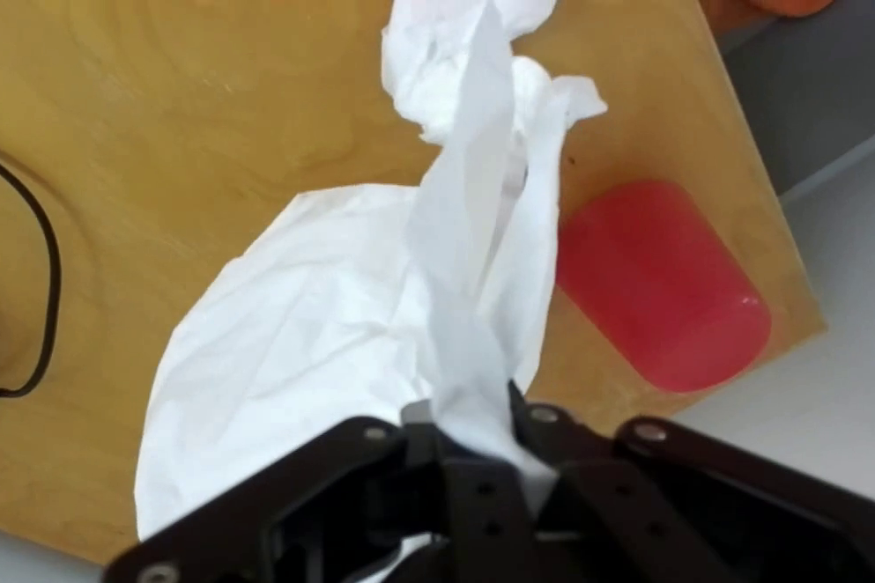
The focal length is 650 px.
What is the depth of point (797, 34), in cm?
48.8
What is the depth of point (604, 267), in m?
0.307
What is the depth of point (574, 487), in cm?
9.9
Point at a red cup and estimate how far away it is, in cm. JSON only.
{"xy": [663, 286], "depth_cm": 28.4}
